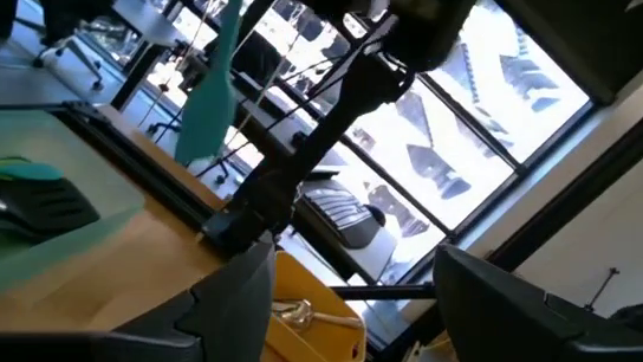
What is the true 3D distance from point (x=150, y=243) to point (x=253, y=23)?
A) 758 millimeters
B) 1641 millimeters
Answer: A
Depth reading at point (x=150, y=243)?
A) 1142 millimeters
B) 278 millimeters
C) 564 millimeters
D) 137 millimeters
Answer: C
At what distance from the camera does point (x=434, y=303) appear?
A) 217 millimeters
B) 124 millimeters
C) 382 millimeters
D) 673 millimeters
Answer: D
Could you estimate how far point (x=583, y=262) is from the camera?
A) 3040 millimeters
B) 1878 millimeters
Answer: A
how far is it point (x=583, y=262) to point (x=91, y=272)
A) 4987 millimeters
B) 3556 millimeters
C) 2536 millimeters
D) 6994 millimeters
Answer: B
Point (x=583, y=194) vs point (x=91, y=272): how much deeper into the scene is the first?
A) 158 millimeters
B) 328 millimeters
Answer: A
Depth of point (x=127, y=301) from the viewer?
A) 450 millimeters
B) 225 millimeters
Answer: A
i need the depth for point (x=253, y=23)
A) 546 millimeters
B) 272 millimeters
C) 1093 millimeters
D) 136 millimeters
Answer: C
